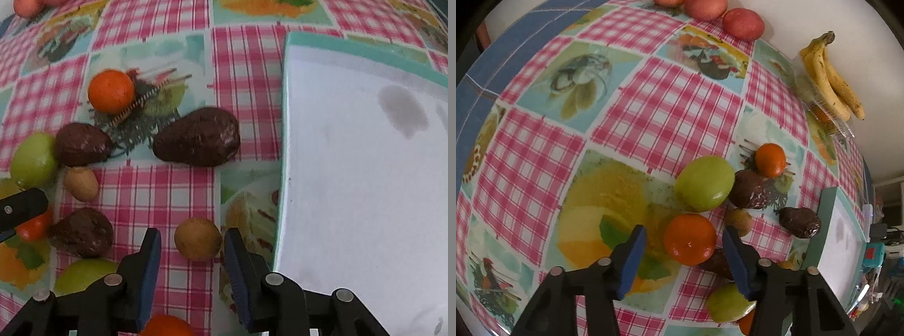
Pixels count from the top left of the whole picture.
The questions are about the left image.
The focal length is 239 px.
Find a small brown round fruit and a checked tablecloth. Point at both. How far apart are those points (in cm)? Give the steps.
Small brown round fruit: pixel (197, 237), depth ~ 12.3 cm
Checked tablecloth: pixel (160, 22), depth ~ 19.6 cm
Offset across the image ~ 18.2 cm
Depth offset = 19.6 - 12.3 = 7.3 cm
Distance = sqrt(offset across the image**2 + depth offset**2) = sqrt(18.2**2 + 7.3**2) = 19.6 cm
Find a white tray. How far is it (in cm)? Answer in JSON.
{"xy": [386, 178], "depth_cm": 12.3}
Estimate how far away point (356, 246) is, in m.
0.12
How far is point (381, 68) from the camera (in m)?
0.13
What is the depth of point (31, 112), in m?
0.21
